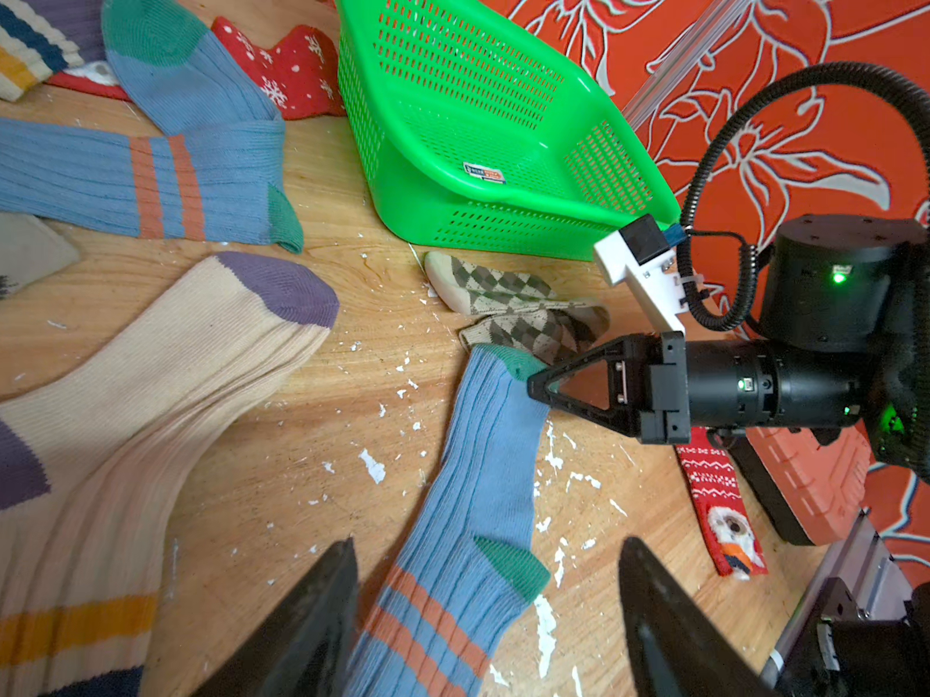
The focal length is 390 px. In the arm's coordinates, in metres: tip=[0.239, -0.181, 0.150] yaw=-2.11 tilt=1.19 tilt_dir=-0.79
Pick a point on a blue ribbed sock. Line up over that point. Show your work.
Blue ribbed sock: at (466, 577)
Going straight down, the gripper lands at: (334, 607)
Error right in the picture ≈ 0.067 m
Error up in the picture ≈ 0.016 m
Picture right, in the arm's axes = (cos(yaw), sin(yaw)) = (cos(-2.11), sin(-2.11)) = (-0.513, -0.858)
Picture up, in the arm's axes = (-sin(yaw), cos(yaw)) = (0.858, -0.513)
Move = error right · picture right + error up · picture up = 0.067 · (-0.513, -0.858) + 0.016 · (0.858, -0.513) = (-0.021, -0.066) m
Goal = tip + move = (0.239, -0.181) + (-0.021, -0.066) = (0.218, -0.247) m
Length of the move = √((-0.021)² + (-0.066)²) = 0.069 m
Lined up already (within 0.02 m)? 0.069 ≥ 0.02, so no
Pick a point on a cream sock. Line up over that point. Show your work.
Cream sock: at (52, 477)
Going straight down, the gripper lands at: (334, 607)
Error right in the picture ≈ -0.121 m
Error up in the picture ≈ 0.036 m
Picture right, in the arm's axes = (cos(yaw), sin(yaw)) = (cos(-2.11), sin(-2.11)) = (-0.513, -0.858)
Picture up, in the arm's axes = (-sin(yaw), cos(yaw)) = (0.858, -0.513)
Move = error right · picture right + error up · picture up = -0.121 · (-0.513, -0.858) + 0.036 · (0.858, -0.513) = (0.093, 0.085) m
Goal = tip + move = (0.239, -0.181) + (0.093, 0.085) = (0.332, -0.096) m
Length of the move = √(0.093² + 0.085²) = 0.126 m
Lined up already (within 0.02 m)? 0.126 ≥ 0.02, so no
